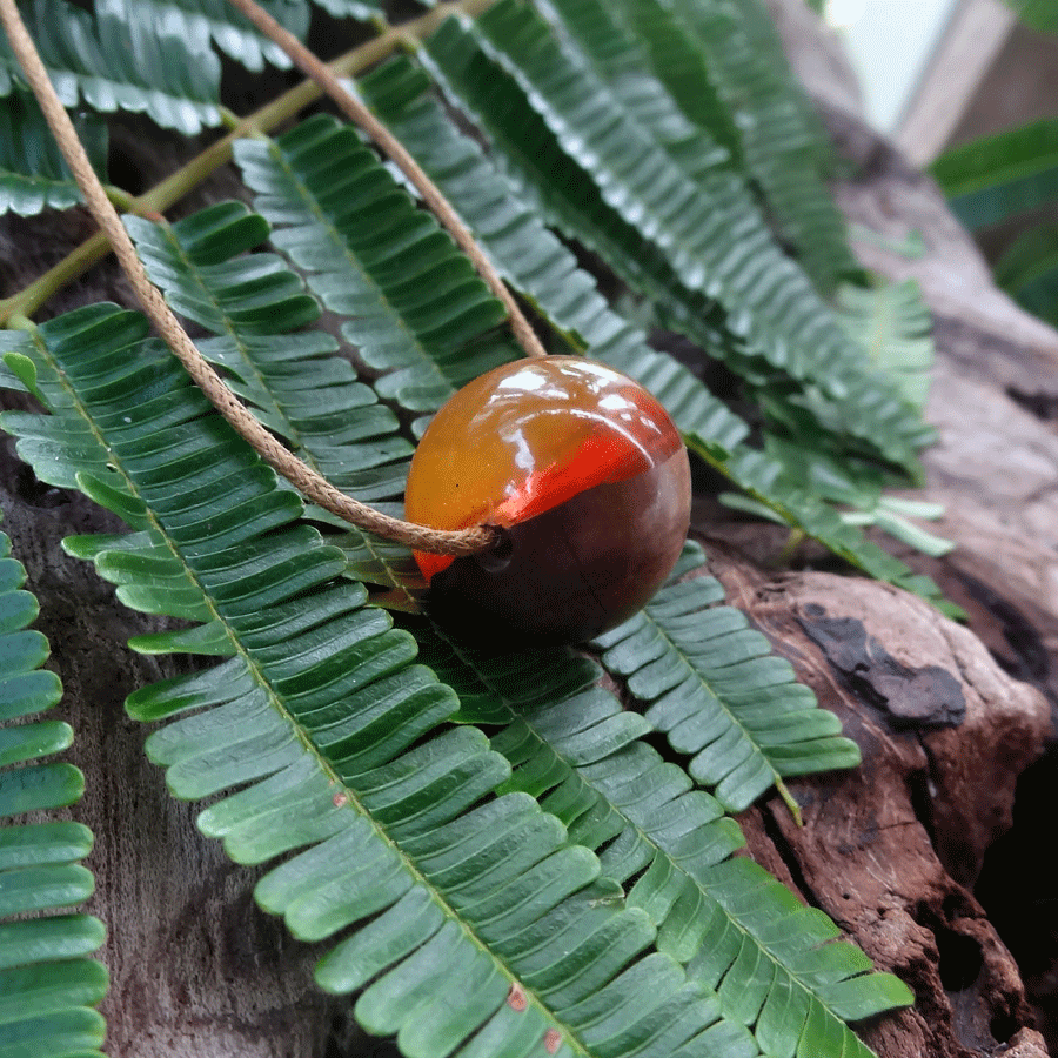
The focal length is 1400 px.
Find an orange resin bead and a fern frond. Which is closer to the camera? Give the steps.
Orange resin bead: at (551, 500), depth ≈ 10.6 cm
Fern frond: at (596, 317), depth ≈ 14.5 cm
Depths: 10.6 < 14.5
Closer: orange resin bead
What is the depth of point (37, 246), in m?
0.13
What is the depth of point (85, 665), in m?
0.11
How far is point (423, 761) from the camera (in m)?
0.10
